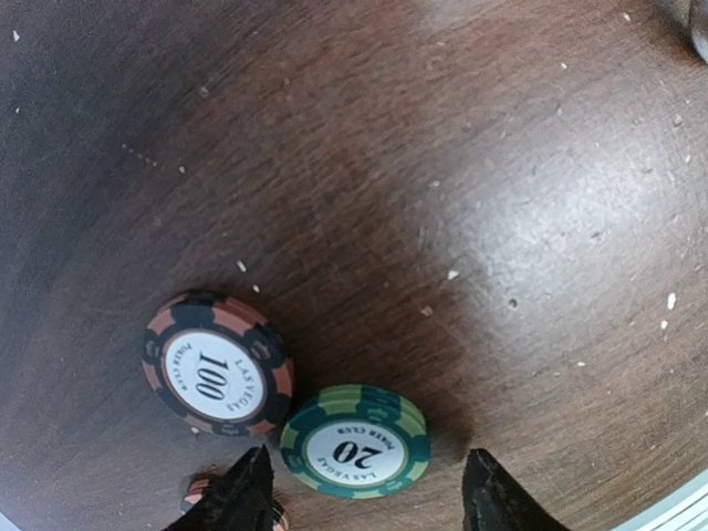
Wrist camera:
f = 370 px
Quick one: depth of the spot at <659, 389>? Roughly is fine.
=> about 4 inches
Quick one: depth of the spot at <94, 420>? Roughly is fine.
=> about 4 inches
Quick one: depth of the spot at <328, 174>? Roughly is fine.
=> about 3 inches
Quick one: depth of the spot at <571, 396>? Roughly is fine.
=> about 4 inches
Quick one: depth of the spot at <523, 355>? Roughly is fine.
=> about 3 inches
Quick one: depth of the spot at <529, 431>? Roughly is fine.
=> about 4 inches
